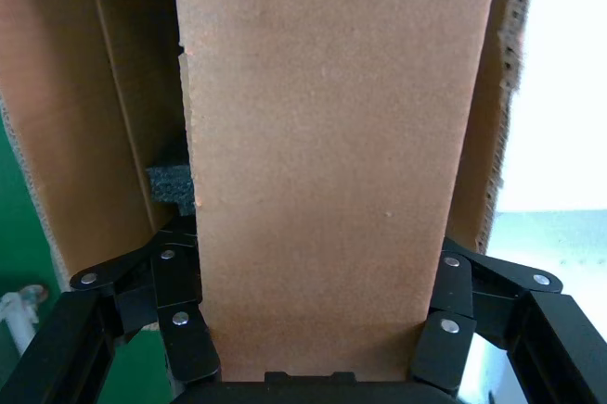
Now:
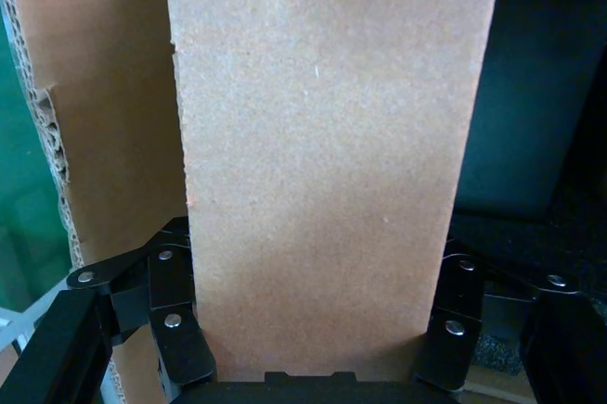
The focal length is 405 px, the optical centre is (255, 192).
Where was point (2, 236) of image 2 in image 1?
out of view
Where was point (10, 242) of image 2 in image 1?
out of view
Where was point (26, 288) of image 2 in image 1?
out of view
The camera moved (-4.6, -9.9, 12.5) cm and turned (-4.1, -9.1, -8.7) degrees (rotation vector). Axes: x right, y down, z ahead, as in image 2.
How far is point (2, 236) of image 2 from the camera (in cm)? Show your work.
Same point in image 1: out of view, so can't triangulate
Depth ≈ 135.3 cm
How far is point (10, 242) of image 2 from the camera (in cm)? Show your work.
Same point in image 1: out of view, so can't triangulate
Depth ≈ 136.7 cm
